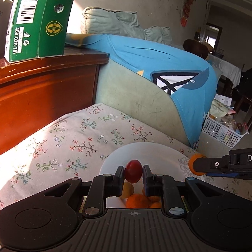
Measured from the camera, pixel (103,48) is 38.1 cm away.
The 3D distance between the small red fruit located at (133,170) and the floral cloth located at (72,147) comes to 18.9 cm.
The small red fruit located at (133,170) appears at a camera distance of 13.7 cm.
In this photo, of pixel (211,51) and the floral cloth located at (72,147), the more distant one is pixel (211,51).
